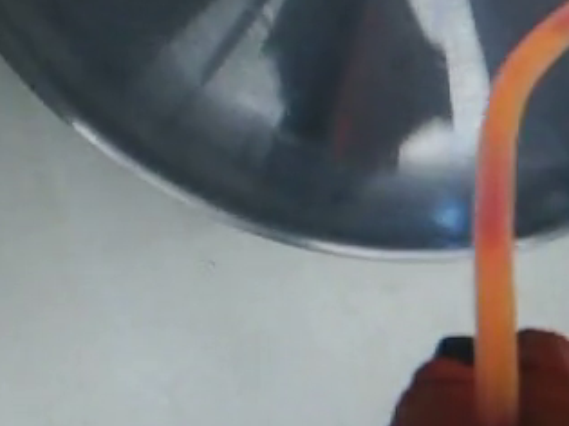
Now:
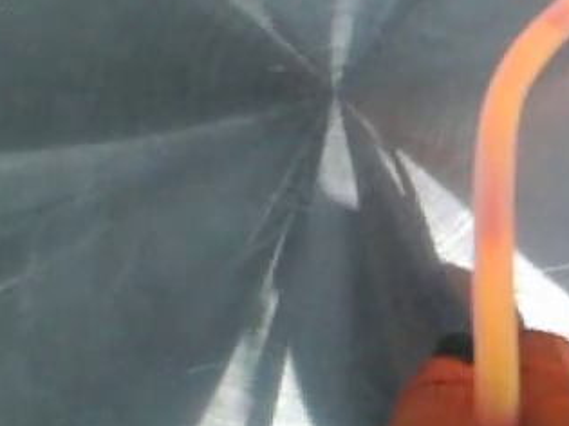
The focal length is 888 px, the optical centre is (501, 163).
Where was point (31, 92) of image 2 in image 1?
out of view
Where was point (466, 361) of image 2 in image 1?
on the gripper
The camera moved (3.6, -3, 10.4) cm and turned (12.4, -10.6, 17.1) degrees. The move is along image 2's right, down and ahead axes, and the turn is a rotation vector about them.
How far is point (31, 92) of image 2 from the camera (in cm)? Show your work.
Same point in image 1: out of view, so can't triangulate
Depth by eye ≈ 16.1 cm
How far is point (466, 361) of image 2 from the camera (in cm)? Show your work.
Same point in image 1: it moves with the camera, so can't triangulate
Depth by eye ≈ 10.4 cm
